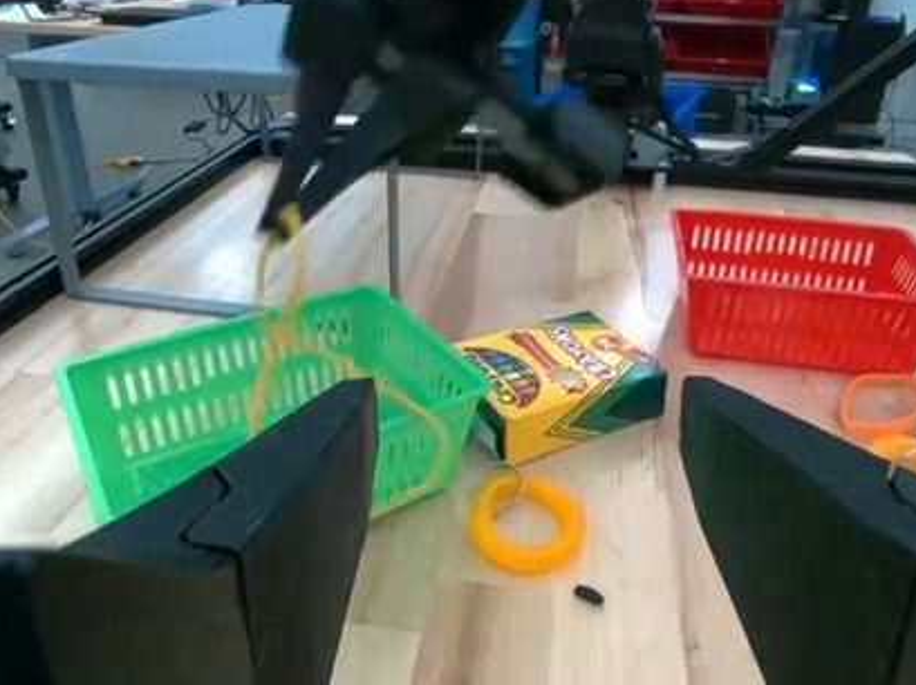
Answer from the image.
How distant is the red tray at (816,294) from the gripper fingertips? Reply in plain English.
Answer:
Right now, the red tray at (816,294) is 0.337 metres from the gripper tips.
Should the end effector go left or right so it's aligned with the yellow crayon box at (578,381)? Reply in plain English.
Answer:
To line up with the yellow crayon box at (578,381), the gripper must shift right.
Which direction and how far sideways to align the fingertips with the green tray at (155,395)? Reply in plain English.
Answer:
To be in line with the green tray at (155,395), the fingertips should slide 0.152 metres left.
What is the projected distance from the fingertips to the green tray at (155,395) along the approach direction? Reply in plain English.
Answer:
The gripper's remaining advance to be level with the green tray at (155,395) is 0.194 metres.
